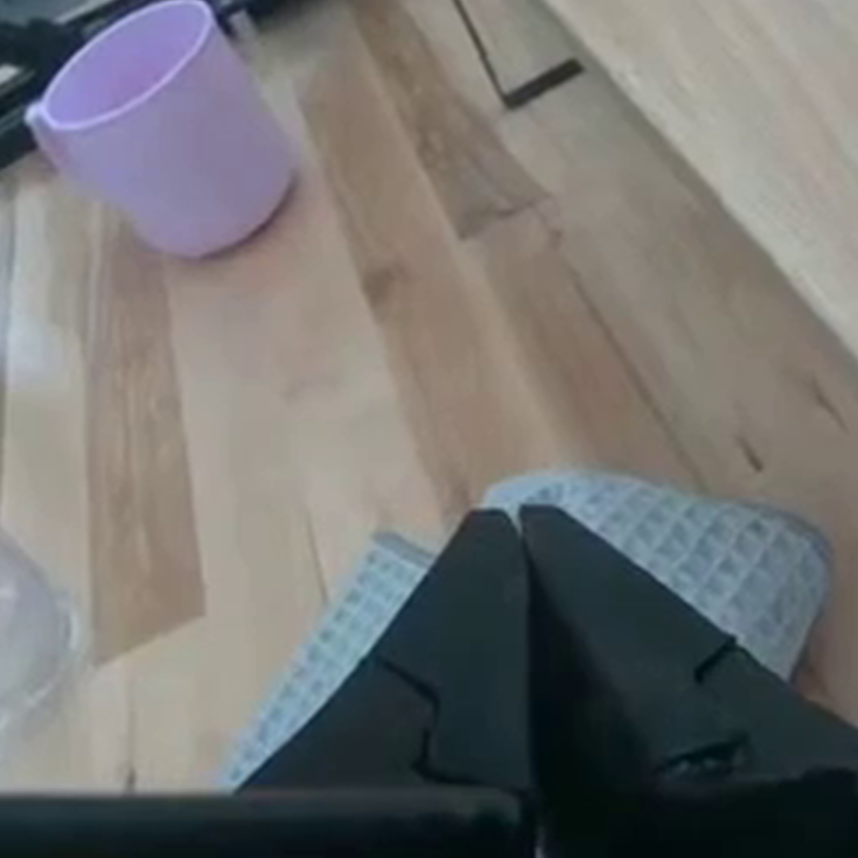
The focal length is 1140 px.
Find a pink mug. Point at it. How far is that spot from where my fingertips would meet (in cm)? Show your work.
Where the fingertips would meet: pixel (498, 550), depth ≈ 10.9 cm
Pink mug: pixel (155, 124), depth ≈ 46.9 cm
Forward = object depth - fingertip depth = 46.9 - 10.9 = 36.0 cm
Right of the fingertips ≈ -10.6 cm
Down from the fingertips ≈ -11.4 cm
Total distance = √(forward² + right² + down²) = √(36.0² + (-10.6)² + (-11.4)²) = 39.2 cm
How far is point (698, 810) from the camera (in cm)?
5.7
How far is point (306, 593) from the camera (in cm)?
37.4
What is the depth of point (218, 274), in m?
0.52
